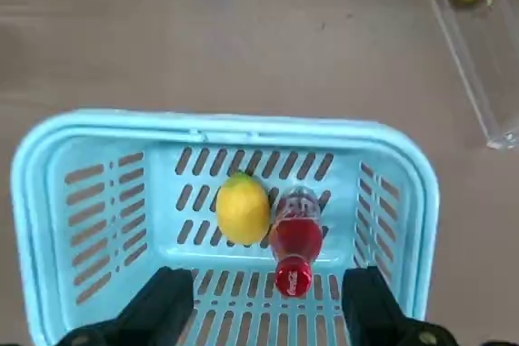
From this photo, how wide is the yellow fruit at (243, 208), in cm? Reply in plain English. Answer: Around 6.1 cm across.
Of the two, the yellow fruit at (243, 208) and the glossy red plastic bottle at (295, 241), which one is farther back? Reply in plain English. Answer: My answer is the yellow fruit.
For this image, determine the depth of the light blue plastic basket at (399, 216). I need it in cm. Reply in plain English. Answer: Maybe 29.1 cm.
